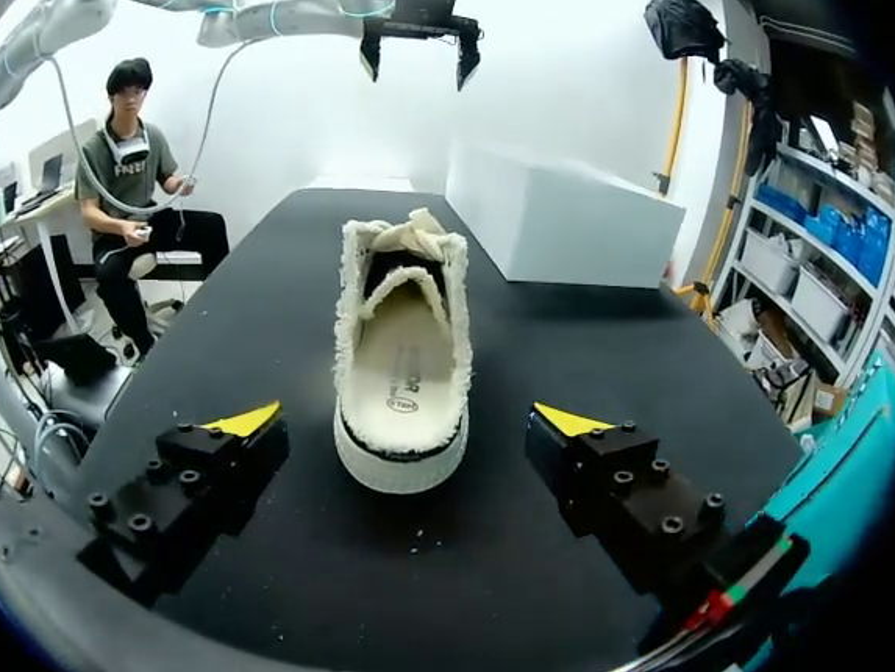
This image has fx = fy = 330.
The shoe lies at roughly 20 centimeters from the camera.
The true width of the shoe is 8 centimeters.
